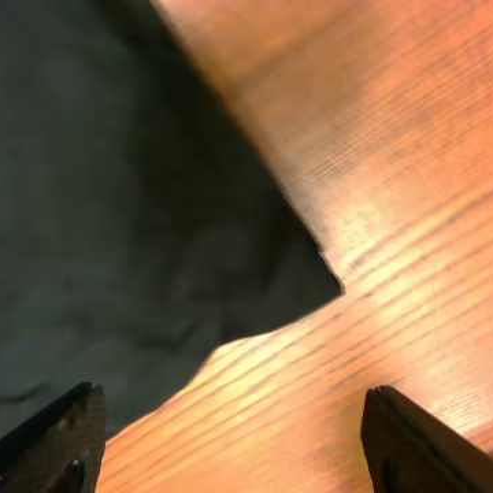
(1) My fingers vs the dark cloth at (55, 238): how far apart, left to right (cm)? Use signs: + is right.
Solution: -7.6
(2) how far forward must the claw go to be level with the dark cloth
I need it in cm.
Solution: 10.0
